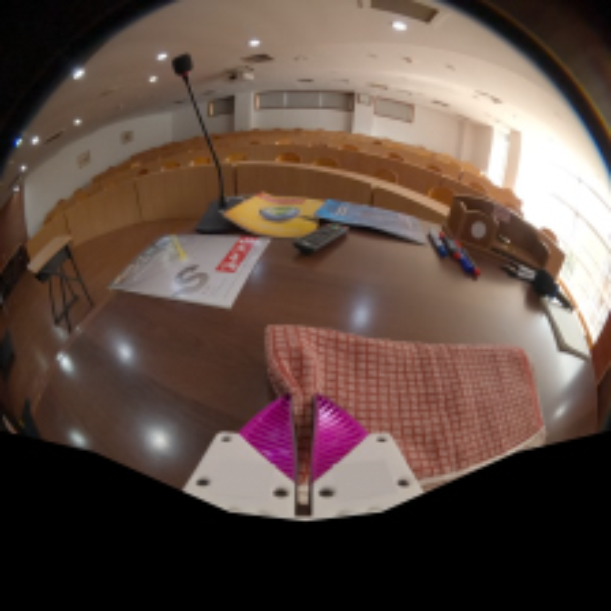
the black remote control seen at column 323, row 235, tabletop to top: 24 mm
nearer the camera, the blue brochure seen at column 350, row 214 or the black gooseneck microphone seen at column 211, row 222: the black gooseneck microphone
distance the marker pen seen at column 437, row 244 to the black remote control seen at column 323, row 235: 283 mm
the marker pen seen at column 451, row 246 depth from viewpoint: 486 mm
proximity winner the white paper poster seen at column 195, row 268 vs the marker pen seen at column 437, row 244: the white paper poster
